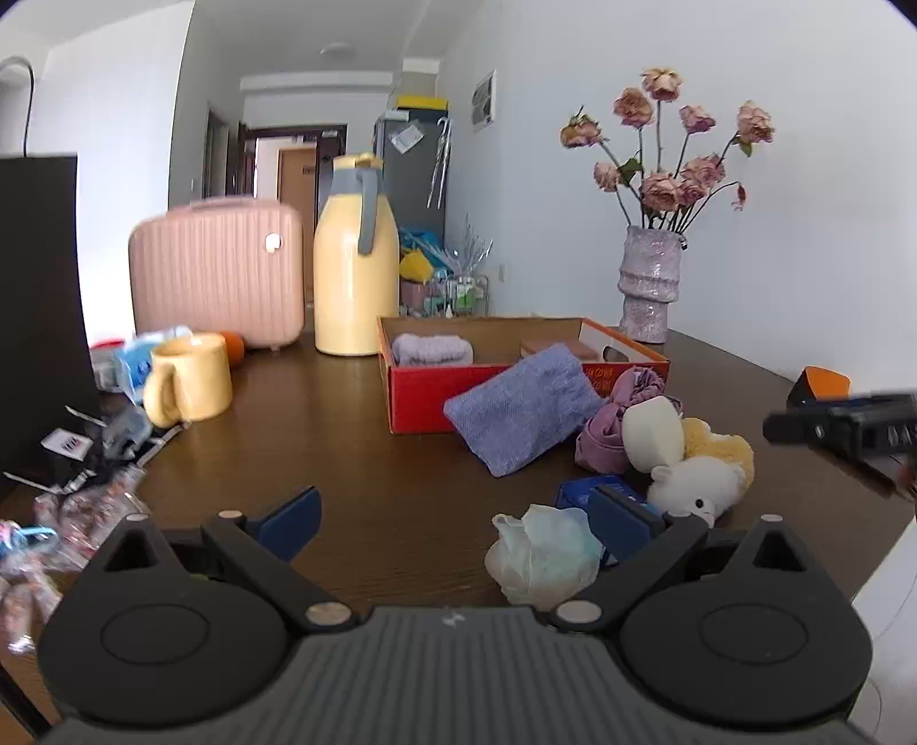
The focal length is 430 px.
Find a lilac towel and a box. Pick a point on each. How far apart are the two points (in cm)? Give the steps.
Lilac towel: at (526, 410), depth ≈ 38.0 cm
Box: at (415, 391), depth ≈ 40.7 cm
Offset in the image plane ≈ 10.3 cm
Depth offset = 40.7 − 38.0 = 2.7 cm
Total distance = √(offset in the image plane² + depth offset²) = √(10.3² + 2.7²) = 10.6 cm
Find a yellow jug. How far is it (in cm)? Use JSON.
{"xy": [355, 252], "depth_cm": 59.2}
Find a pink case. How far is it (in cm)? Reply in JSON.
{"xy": [208, 265], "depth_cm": 56.3}
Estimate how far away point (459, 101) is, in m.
2.600
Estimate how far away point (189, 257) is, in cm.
54.7
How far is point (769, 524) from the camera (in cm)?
7.1
